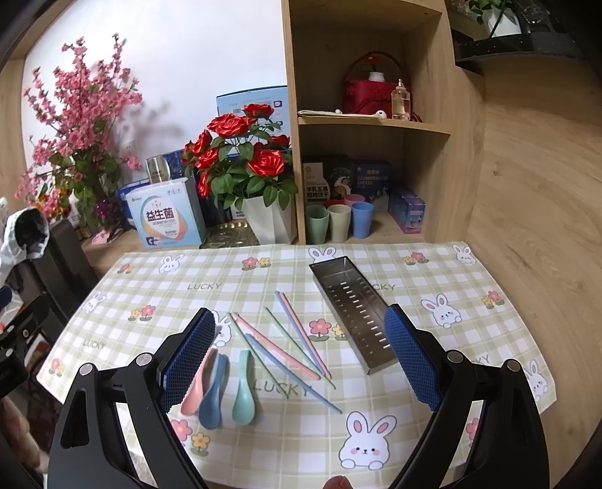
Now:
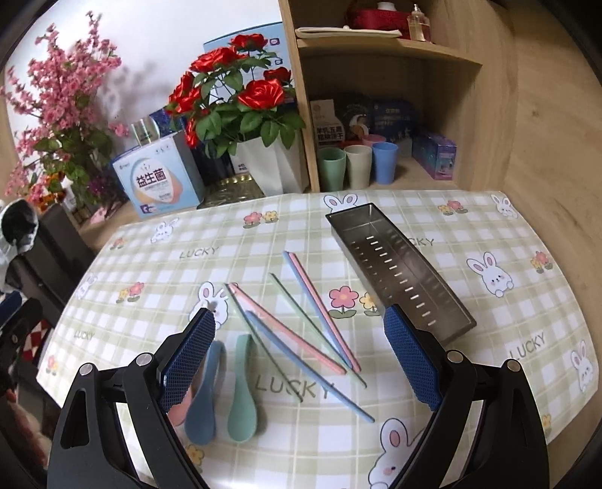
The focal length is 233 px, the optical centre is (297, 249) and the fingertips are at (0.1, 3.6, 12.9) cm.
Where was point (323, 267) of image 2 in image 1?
[305, 304]
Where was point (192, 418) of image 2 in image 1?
[203, 409]
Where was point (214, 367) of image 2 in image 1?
[221, 373]
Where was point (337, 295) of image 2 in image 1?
[315, 325]
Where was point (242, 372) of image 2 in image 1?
[244, 377]
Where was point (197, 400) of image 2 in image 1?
[208, 396]
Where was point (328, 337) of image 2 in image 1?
[308, 354]
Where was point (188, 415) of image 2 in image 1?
[201, 407]
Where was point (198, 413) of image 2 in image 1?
[209, 406]
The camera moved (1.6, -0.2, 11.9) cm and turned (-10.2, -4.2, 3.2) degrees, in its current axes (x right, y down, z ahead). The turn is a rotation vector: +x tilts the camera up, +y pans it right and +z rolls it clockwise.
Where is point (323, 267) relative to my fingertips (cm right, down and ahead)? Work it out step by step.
Match in image 1: (305, 304)
Lens distortion: small
Corrected for the turn = (305, 304) rotated by (10.2, 4.2, -3.2) degrees = (324, 261)
Disparity in y = 261 - 267 = -6 px, too small to triangulate
Depth by eye ≈ 37.5 cm
Right of the camera = (x - centre x) · depth / focal length = (323 - 297) · 37.5 / 233 = 4.2 cm
Down from the camera = (y - centre y) · depth / focal length = (267 - 249) · 37.5 / 233 = 2.9 cm
Offset = (right, down, depth) - fingertips = (4.2, 2.9, 37.5) - (0.1, 3.6, 12.9) = (4.1, -0.7, 24.6) cm
Is that point where the fingertips would close? no
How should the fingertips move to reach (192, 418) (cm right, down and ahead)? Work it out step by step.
Match in image 1: (203, 409)
Lens distortion: large, but it mostly cancels out here
Corrected for the turn = (203, 409) rotated by (10.2, 4.2, -3.2) degrees = (237, 355)
Disparity in y = 355 - 418 = -63 px
Pixels from centre = 355 - 249 = 106 px
Depth = (focal length · move down - pixels from centre · move ahead) / disparity = (233 · (-0.2) - 106 · 11.9) / (-63) = (-46.6 - 1261.4) / (-63) = -1308 / (-63) = 20.8 cm
Right of the camera ≈ -12.9 cm
Down from the camera ≈ 20.8 cm
Offset = (right, down, depth) - fingertips = (-12.9, 20.8, 20.8) - (0.1, 3.6, 12.9) = (-13.0, 17.2, 7.9) cm
Is that point where the fingertips would close? no
